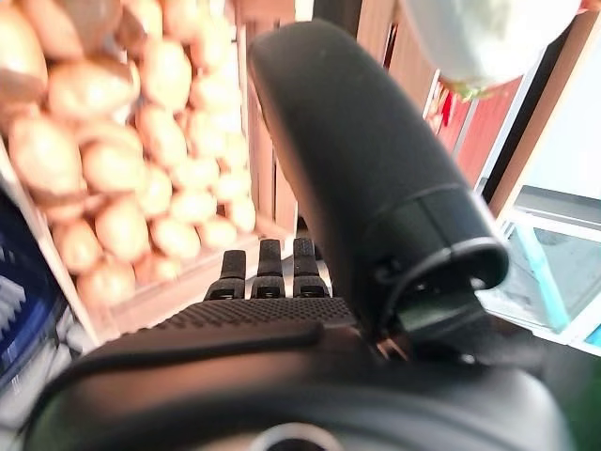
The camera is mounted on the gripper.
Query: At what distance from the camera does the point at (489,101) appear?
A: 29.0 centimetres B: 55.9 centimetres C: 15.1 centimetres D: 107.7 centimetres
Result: B
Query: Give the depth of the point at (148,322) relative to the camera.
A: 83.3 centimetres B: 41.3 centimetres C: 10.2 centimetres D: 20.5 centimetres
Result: B
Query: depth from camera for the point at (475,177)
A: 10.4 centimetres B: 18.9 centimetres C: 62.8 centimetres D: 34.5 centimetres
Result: C
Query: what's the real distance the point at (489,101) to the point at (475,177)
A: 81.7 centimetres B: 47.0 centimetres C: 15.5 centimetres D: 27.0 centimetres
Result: C
